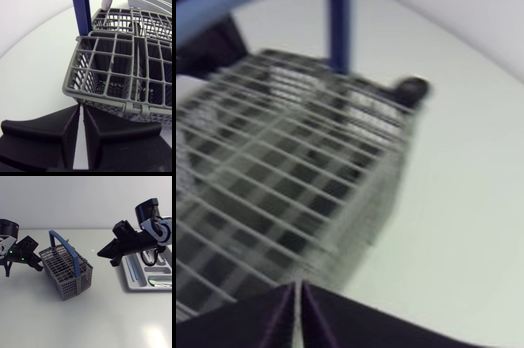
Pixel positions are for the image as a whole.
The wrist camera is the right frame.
### For the spot at [438, 66] and the spot at [380, 20], whose distance to the camera is larger?
The spot at [380, 20] sits farther back.

### For the spot at [519, 325] and the spot at [509, 250], whose distance to the camera is larger?
The spot at [509, 250] sits farther back.

### For the spot at [475, 103] and the spot at [417, 260], whose distance to the camera is larger?
The spot at [475, 103] sits farther back.

### Estimate the camera's range to the spot at [370, 301].
About 30.1 cm from the camera.

### Q: distance between the spot at [438, 66] and the spot at [380, 20]?
About 18.8 cm apart.

